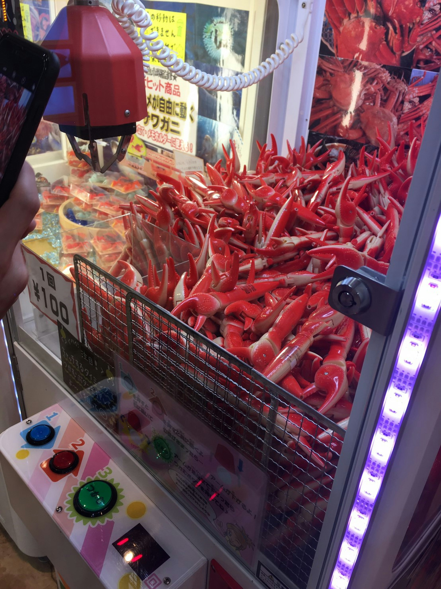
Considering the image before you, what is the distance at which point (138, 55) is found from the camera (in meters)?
0.82

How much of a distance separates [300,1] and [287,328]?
1.21m

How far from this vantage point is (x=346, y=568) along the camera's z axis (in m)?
0.62

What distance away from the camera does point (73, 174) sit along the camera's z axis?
185cm

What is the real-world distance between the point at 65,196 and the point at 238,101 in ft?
2.41

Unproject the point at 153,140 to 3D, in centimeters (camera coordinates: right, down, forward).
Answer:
(-28, -65, 195)

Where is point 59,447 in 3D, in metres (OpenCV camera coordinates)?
(-0.39, 0.37, 1.11)

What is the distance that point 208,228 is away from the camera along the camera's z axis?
1.08 metres

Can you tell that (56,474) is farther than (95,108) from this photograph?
Yes

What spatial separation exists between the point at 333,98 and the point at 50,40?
1042mm

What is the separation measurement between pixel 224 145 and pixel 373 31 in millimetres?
641

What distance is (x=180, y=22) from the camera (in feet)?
5.76

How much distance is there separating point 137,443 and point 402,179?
93 centimetres

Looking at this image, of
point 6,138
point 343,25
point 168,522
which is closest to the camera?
point 6,138

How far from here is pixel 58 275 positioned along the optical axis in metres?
1.06

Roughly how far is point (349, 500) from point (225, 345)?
0.33 meters

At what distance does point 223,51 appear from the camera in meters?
1.70

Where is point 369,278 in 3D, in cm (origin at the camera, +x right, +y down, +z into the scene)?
(15, -2, 45)

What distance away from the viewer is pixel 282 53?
1.39m

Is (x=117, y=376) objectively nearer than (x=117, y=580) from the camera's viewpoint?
No

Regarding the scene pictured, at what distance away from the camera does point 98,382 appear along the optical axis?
42.4 inches

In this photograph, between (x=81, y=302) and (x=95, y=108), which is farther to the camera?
(x=81, y=302)

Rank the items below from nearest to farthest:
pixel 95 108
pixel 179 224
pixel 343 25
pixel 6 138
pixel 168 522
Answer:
pixel 6 138, pixel 95 108, pixel 168 522, pixel 179 224, pixel 343 25
